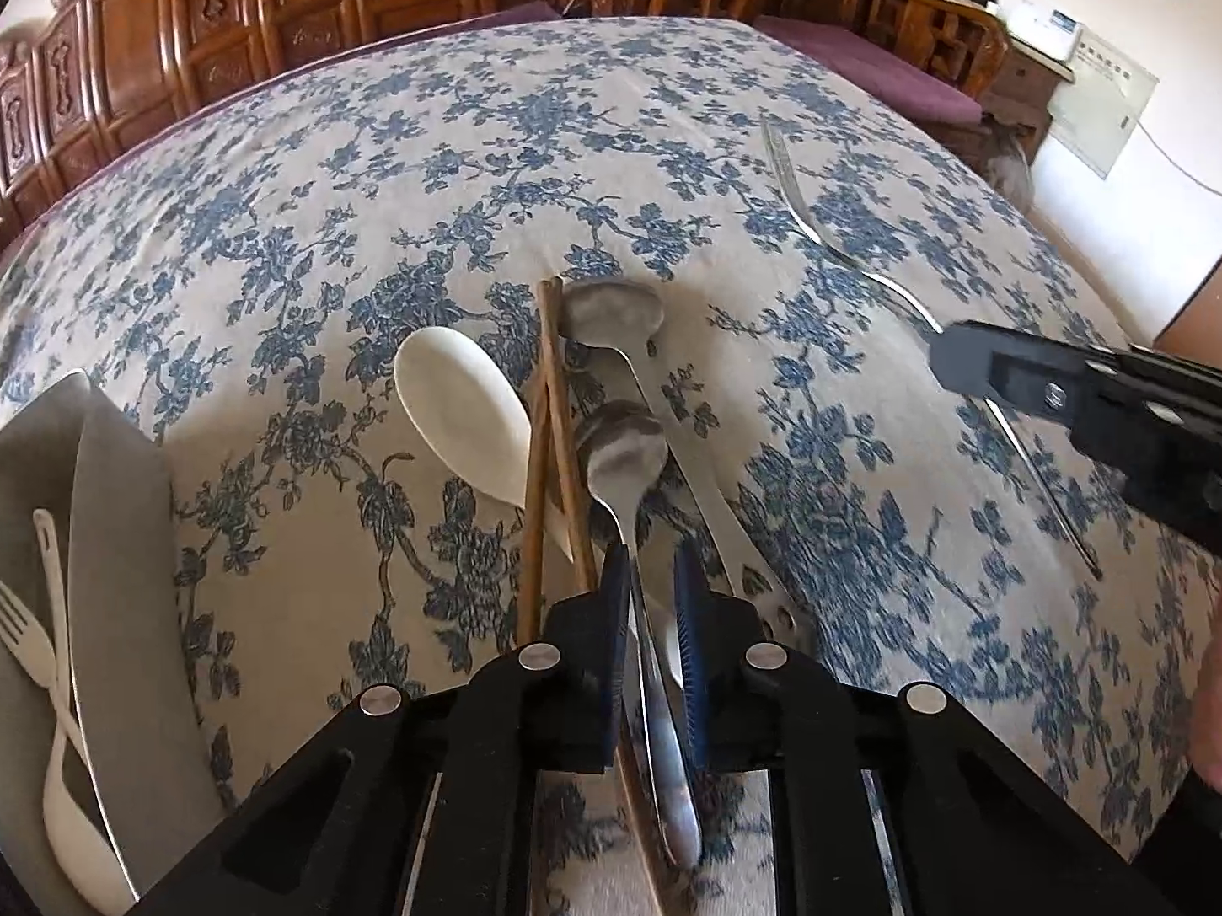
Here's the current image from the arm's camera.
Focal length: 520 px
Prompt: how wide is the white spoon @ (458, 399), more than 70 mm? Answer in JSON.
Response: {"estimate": false}

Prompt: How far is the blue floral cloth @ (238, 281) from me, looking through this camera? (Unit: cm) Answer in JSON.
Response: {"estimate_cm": 19.2}

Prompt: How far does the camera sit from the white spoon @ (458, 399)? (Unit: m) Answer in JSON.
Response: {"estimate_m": 0.153}

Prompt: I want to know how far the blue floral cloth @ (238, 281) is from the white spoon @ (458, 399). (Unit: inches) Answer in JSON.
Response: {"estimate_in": 6.6}

